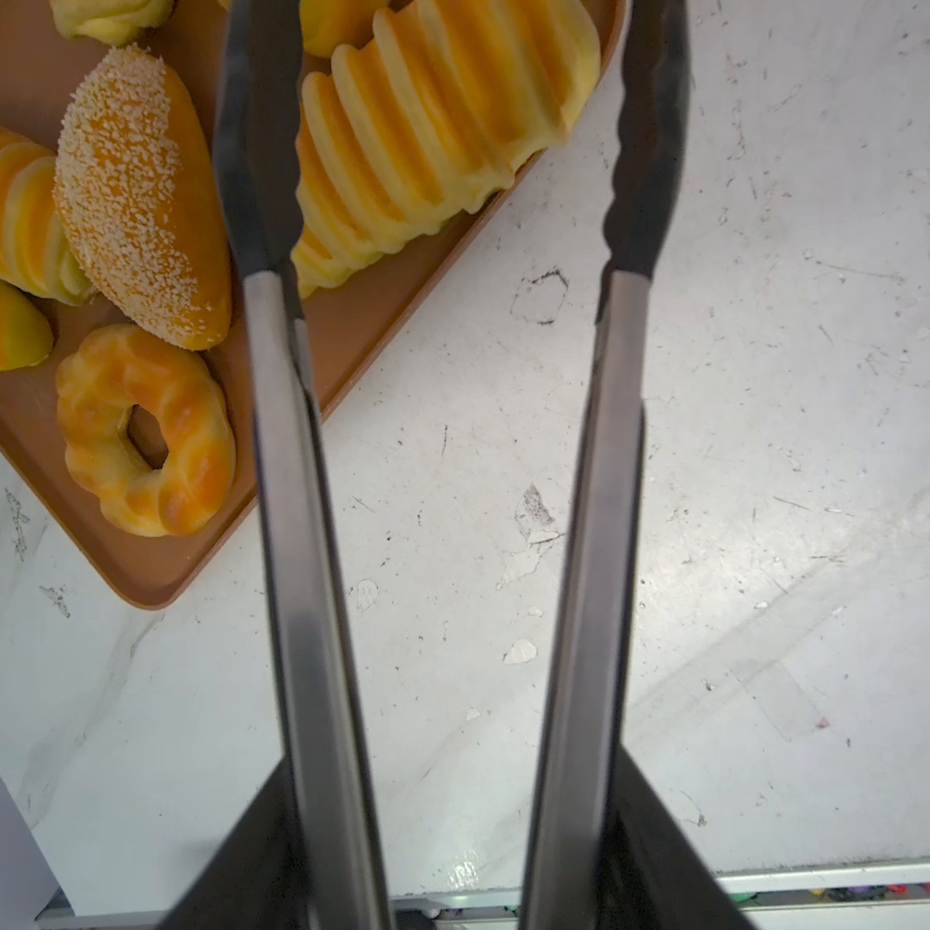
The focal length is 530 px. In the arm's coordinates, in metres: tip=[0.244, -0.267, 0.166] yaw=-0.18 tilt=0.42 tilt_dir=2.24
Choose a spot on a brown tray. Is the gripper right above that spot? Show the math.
Brown tray: pixel (9, 69)
Going straight down, the gripper lands at: (559, 513)
Gap right in the image: about -0.280 m
Gap up in the image: about 0.199 m
Image right, in the arm's axes = (cos(yaw), sin(yaw)) = (cos(-0.18), sin(-0.18)) = (0.984, -0.179)
Image up, in the arm's axes = (-sin(yaw), cos(yaw)) = (0.179, 0.984)
Move = gap right * image right + gap up * image up = -0.280 * (0.984, -0.179) + 0.199 * (0.179, 0.984) = (-0.240, 0.246) m
Goal = tip + move = (0.244, -0.267) + (-0.240, 0.246) = (0.004, -0.021) m
Distance to move = sqrt((-0.240)^2 + 0.246^2) = 0.344 m
Lined up (within 0.02 m)? 0.344 >= 0.02, so no
